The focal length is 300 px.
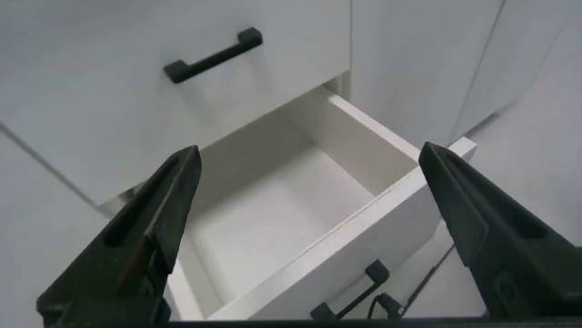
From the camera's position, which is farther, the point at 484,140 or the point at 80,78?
the point at 484,140

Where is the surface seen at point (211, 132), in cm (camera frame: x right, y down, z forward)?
(-8.7, -3.8, 33.0)

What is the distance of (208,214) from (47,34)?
1.241 feet

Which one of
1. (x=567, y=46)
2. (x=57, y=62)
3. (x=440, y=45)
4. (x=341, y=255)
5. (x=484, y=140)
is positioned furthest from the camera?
(x=567, y=46)

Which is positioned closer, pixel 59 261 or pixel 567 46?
pixel 59 261

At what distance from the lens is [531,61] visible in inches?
32.74

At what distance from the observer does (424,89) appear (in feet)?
1.842

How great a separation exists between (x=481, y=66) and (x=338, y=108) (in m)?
0.440

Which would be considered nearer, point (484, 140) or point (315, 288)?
point (315, 288)

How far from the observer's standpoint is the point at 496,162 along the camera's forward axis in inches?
36.18

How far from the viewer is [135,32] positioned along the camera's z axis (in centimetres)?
23.2

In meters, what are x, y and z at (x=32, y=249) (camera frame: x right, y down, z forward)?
(-0.257, 0.083, 0.289)

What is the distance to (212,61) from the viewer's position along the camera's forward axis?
271mm

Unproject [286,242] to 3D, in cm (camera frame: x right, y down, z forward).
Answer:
(-0.4, 13.2, 50.6)

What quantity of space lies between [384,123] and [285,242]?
0.278m

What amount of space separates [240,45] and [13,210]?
254mm

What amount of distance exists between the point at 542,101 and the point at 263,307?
4.384ft

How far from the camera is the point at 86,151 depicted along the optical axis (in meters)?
0.266

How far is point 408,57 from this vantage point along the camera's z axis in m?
0.471

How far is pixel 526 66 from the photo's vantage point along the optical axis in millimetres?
837

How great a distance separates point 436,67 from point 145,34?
1.633 ft

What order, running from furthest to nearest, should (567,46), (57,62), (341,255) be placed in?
(567,46)
(341,255)
(57,62)

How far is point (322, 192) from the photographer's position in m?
0.556
